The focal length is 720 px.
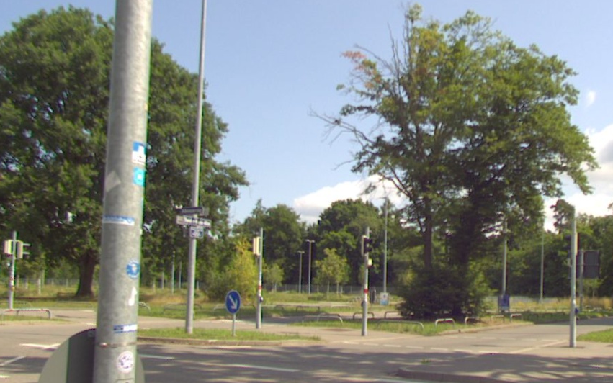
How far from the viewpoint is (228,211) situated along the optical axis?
5155 cm

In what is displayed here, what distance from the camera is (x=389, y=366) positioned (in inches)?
550

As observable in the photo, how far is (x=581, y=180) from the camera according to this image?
2969cm

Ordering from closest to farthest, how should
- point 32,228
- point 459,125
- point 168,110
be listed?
point 459,125 → point 32,228 → point 168,110

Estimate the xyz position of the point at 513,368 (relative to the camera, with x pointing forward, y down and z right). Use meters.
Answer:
(12.79, 3.18, 3.84)

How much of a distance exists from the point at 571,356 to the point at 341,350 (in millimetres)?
5622

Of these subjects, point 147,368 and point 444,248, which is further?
point 444,248

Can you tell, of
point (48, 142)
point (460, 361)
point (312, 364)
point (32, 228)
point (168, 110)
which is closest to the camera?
point (312, 364)

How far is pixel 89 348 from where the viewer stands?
16.2 metres

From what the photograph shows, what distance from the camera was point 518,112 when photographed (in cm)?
3219

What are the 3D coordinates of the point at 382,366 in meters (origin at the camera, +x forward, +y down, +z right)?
(13.49, 3.27, 1.47)

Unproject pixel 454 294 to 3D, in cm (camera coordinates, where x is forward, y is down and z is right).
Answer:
(2997, 424, 634)

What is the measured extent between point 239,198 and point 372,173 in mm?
26612

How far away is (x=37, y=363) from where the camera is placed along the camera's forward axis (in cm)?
1337

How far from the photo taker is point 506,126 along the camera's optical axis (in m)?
30.2

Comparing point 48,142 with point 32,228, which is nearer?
point 32,228

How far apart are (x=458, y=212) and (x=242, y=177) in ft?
86.6

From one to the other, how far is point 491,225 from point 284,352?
1761 centimetres

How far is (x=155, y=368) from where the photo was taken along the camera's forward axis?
1276 centimetres

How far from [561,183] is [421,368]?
21.6m

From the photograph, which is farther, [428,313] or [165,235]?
[165,235]

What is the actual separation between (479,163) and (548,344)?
34.5ft

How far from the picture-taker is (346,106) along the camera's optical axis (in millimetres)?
36273
